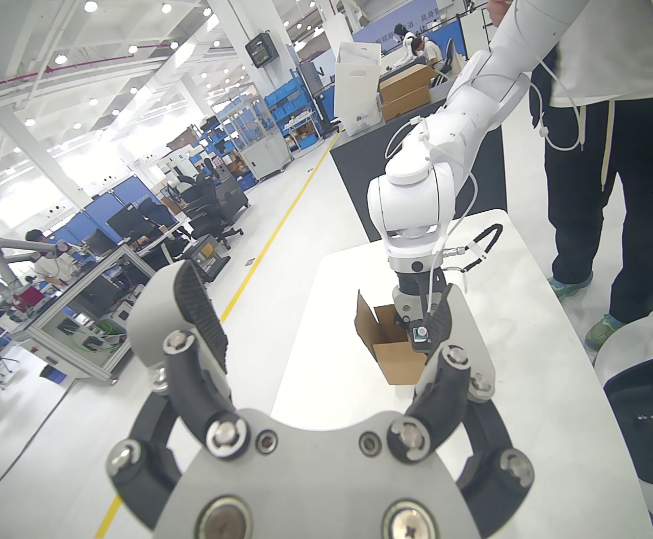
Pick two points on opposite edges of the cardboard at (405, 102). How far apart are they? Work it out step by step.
Actual span ≈ 21.2 cm
Endpoints: (382, 113), (429, 92)
Span in the image = √((429 - 382)² + (113 - 92)²) = 51 px
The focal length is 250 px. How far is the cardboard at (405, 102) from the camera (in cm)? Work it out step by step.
Distance from the camera = focal length × actual span / span in the image = 250 × 21.2 / 51 = 103.9 cm
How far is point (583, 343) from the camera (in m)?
0.890
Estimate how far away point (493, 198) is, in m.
1.178
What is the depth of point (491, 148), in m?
1.041
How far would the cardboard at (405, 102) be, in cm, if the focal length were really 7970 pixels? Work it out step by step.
Distance from the camera = focal length × actual span / span in the image = 7970 × 21.2 / 51 = 3313.0 cm
